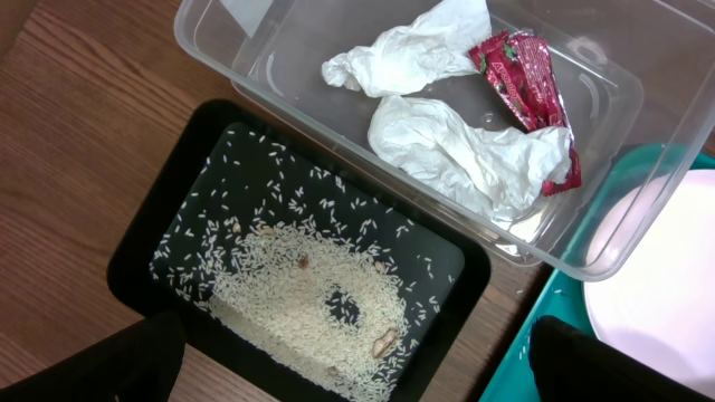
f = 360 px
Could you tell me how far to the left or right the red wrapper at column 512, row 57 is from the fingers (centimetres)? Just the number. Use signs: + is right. +11.9
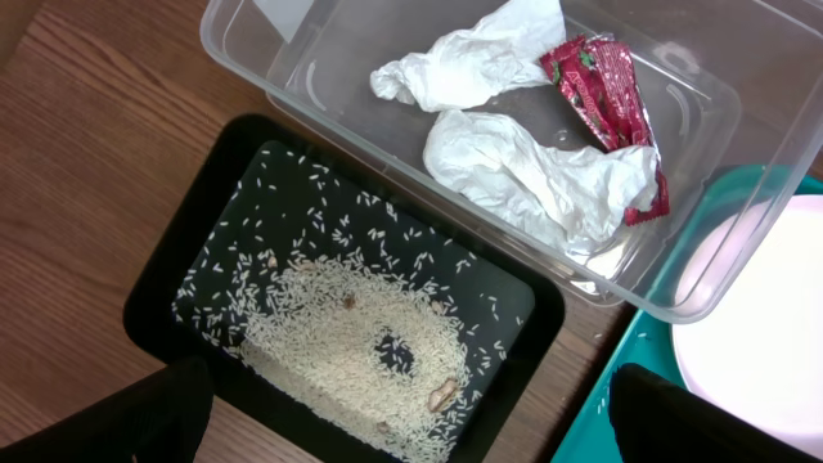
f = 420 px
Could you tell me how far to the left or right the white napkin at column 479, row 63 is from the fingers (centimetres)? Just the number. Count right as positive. +4.6
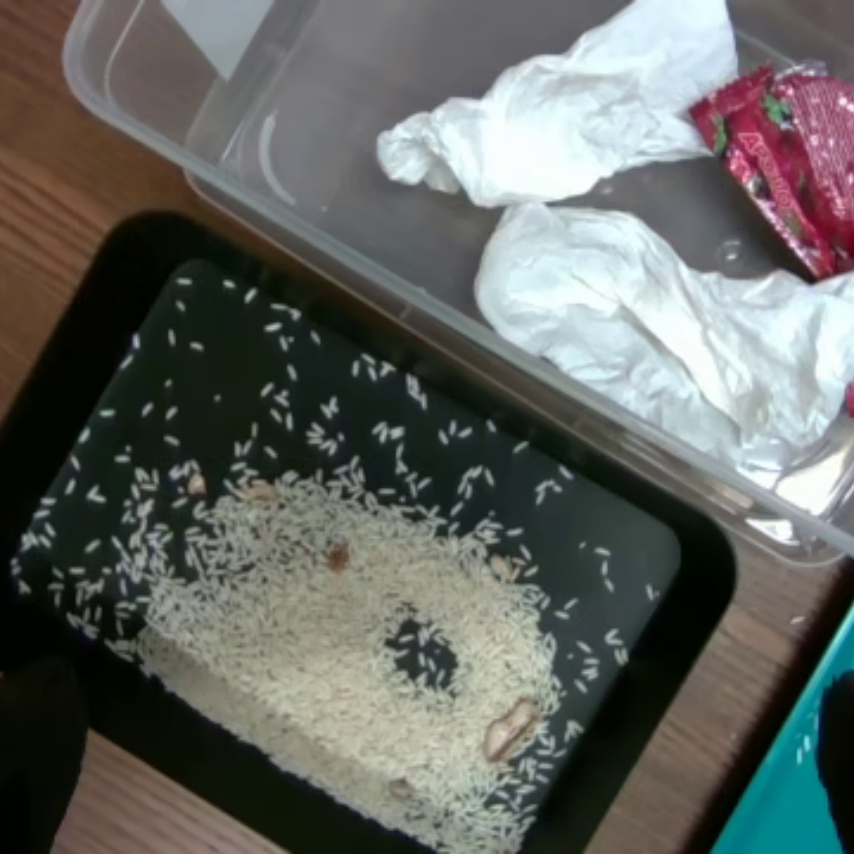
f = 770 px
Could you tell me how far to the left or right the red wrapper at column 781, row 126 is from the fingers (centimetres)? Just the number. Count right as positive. +11.9
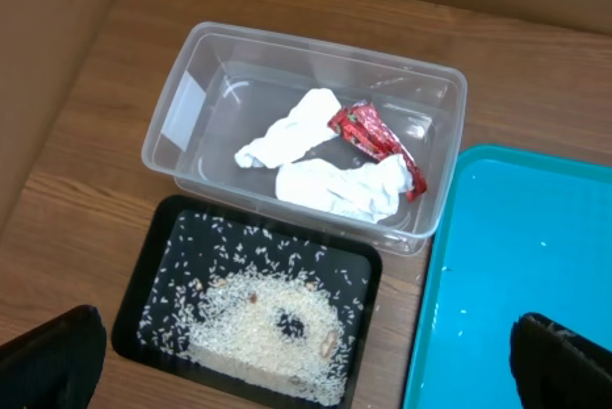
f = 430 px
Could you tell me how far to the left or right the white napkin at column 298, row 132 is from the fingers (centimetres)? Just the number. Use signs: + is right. -1.5
